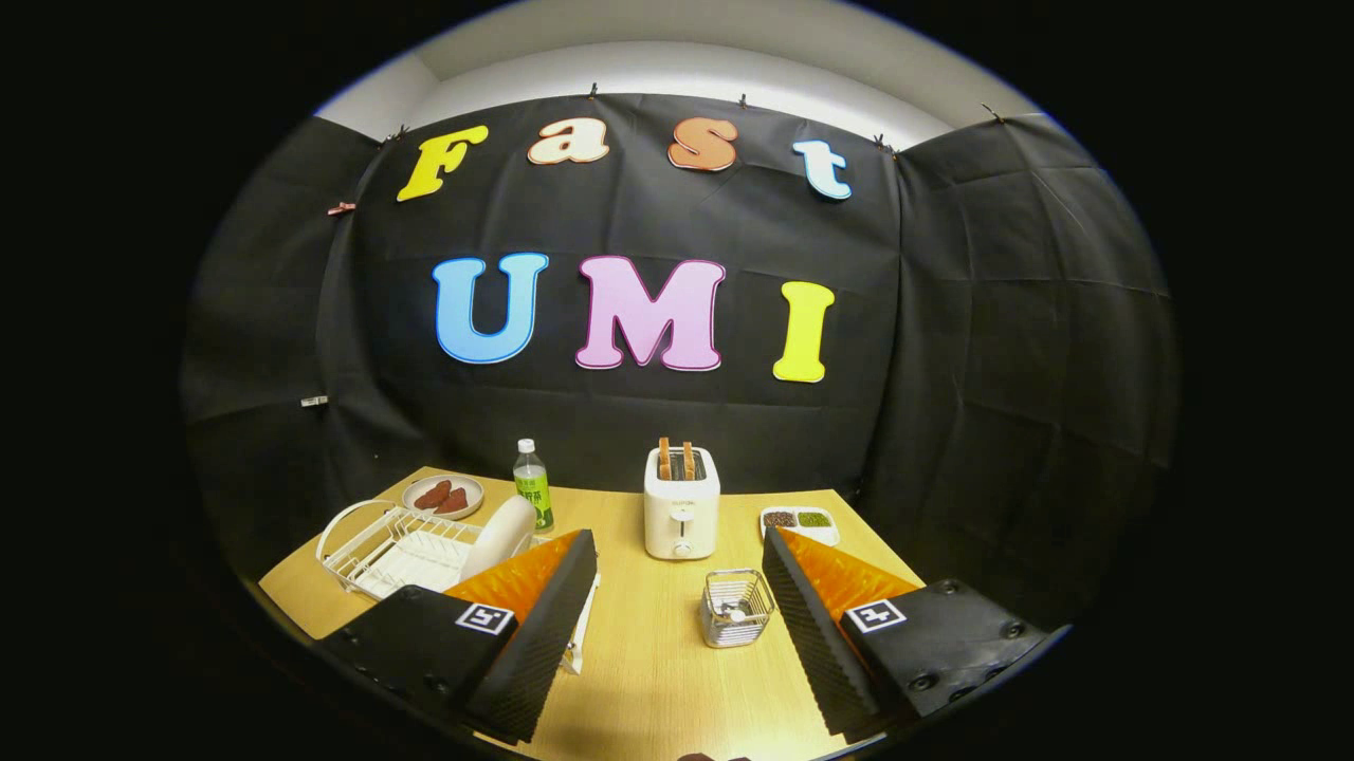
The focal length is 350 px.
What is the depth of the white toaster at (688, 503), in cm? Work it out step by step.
True span ≈ 11.1 cm
Endpoints: (644, 503), (717, 503)
Span in pixels = 717 − 644 = 73 px
Depth = focal length × true span / span in pixels = 350 × 11.1 / 73 = 53.2 cm
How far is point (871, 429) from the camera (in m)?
0.948
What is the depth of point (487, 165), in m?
0.635
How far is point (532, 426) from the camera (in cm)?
78.7
